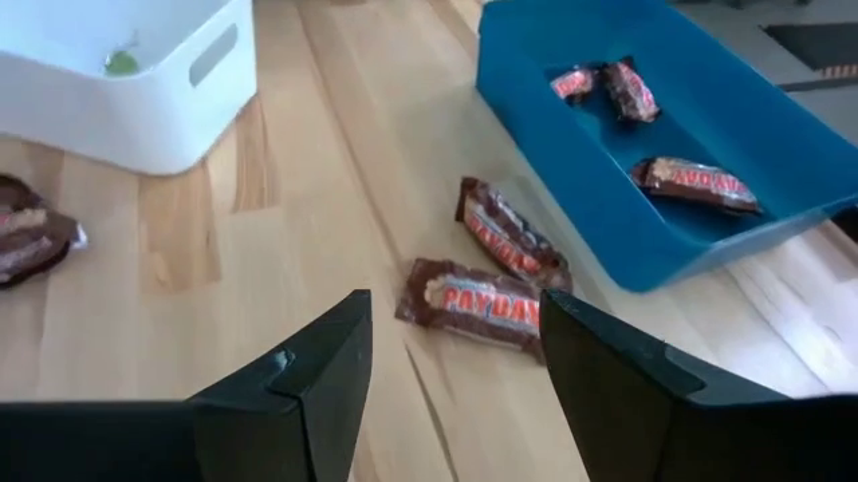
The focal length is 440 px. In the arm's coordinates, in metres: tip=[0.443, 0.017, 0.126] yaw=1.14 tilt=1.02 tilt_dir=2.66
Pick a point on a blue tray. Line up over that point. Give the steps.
Blue tray: at (731, 125)
Going straight down, the gripper lands at: (427, 443)
Error right in the image ≈ 0.252 m
Error up in the image ≈ 0.247 m
Image right, in the arm's axes = (cos(yaw), sin(yaw)) = (cos(1.14), sin(1.14)) = (0.418, 0.909)
Image up, in the arm's axes = (-sin(yaw), cos(yaw)) = (-0.909, 0.418)
Move = error right · image right + error up · image up = 0.252 · (0.418, 0.909) + 0.247 · (-0.909, 0.418) = (-0.119, 0.332) m
Goal = tip + move = (0.443, 0.017) + (-0.119, 0.332) = (0.324, 0.349) m
Length of the move = √((-0.119)² + 0.332²) = 0.353 m
Lined up before the move (within 0.02 m)? 0.353 ≥ 0.02, so no
